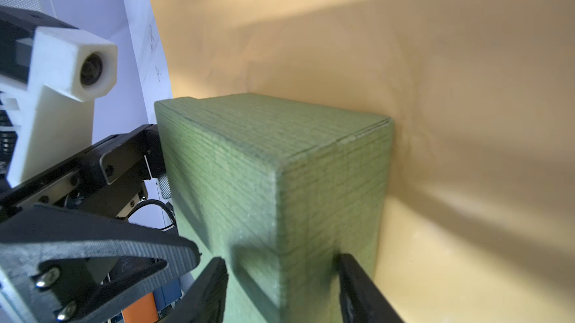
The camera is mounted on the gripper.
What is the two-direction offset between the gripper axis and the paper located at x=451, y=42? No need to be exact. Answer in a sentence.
The in-plane displacement from the gripper axis to the paper located at x=451, y=42 amounts to 66 mm to the right and 82 mm up.
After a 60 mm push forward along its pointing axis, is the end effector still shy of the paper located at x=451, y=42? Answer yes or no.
No.
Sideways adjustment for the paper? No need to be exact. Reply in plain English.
66 mm to the right to line up with the paper.
